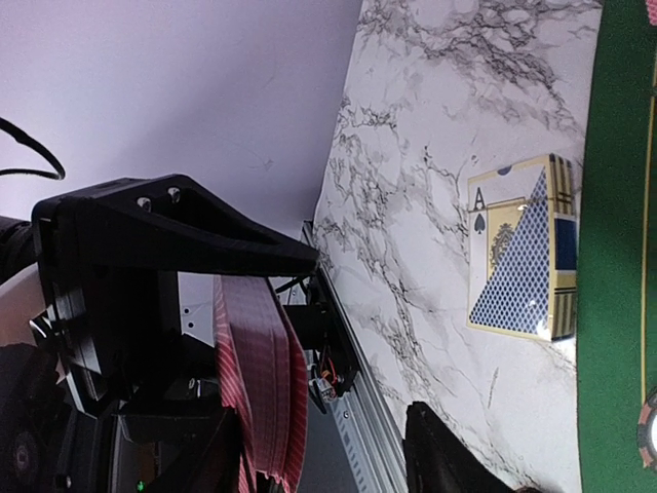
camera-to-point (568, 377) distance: 13.9 centimeters
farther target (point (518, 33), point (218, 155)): point (218, 155)
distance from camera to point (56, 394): 8.1 centimeters
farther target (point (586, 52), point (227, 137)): point (227, 137)
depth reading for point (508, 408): 17.5 centimeters
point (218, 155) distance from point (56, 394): 49.9 centimeters
